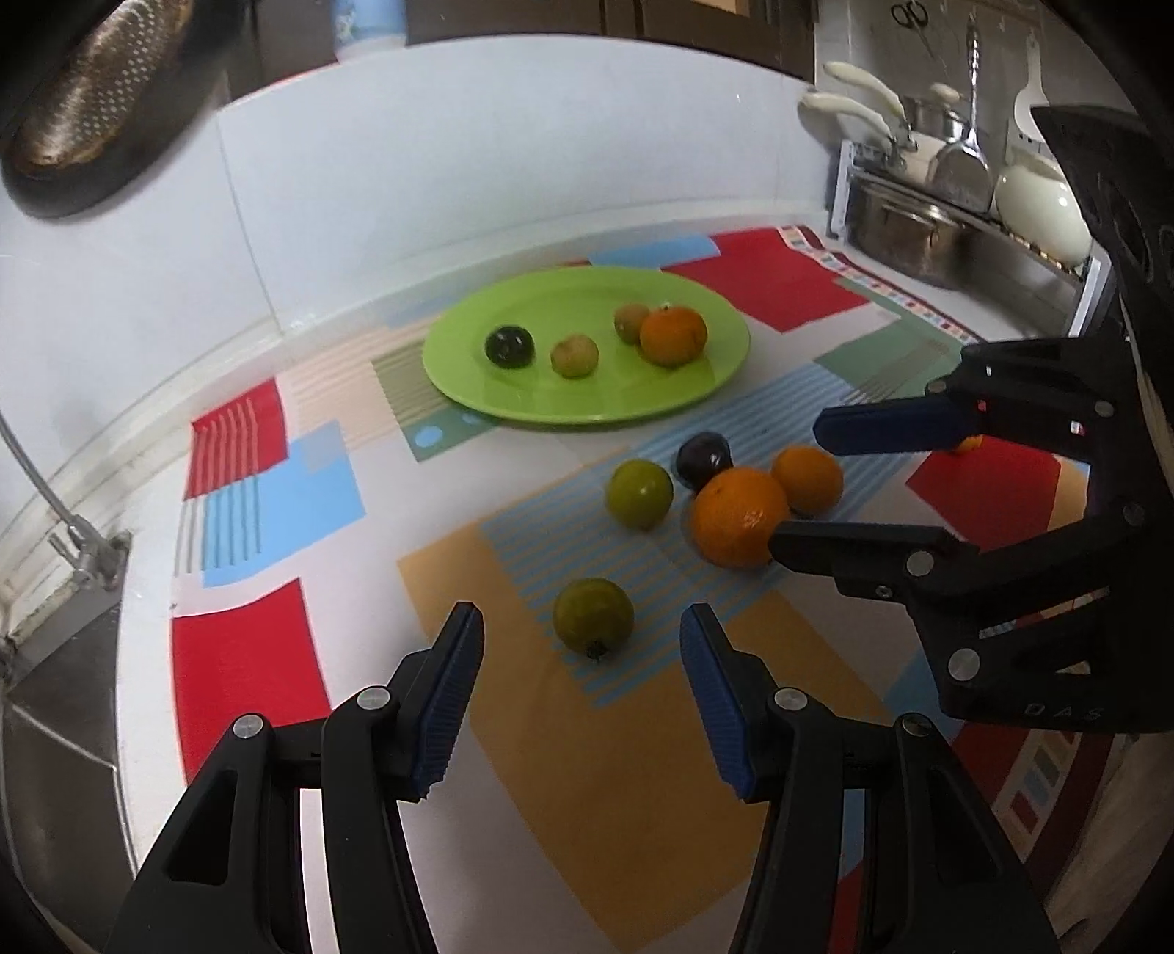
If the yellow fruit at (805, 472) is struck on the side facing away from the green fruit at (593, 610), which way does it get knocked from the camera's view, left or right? left
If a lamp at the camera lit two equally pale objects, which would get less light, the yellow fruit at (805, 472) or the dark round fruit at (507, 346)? the dark round fruit
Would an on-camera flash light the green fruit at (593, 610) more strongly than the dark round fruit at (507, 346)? yes
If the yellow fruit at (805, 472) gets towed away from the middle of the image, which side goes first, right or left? right
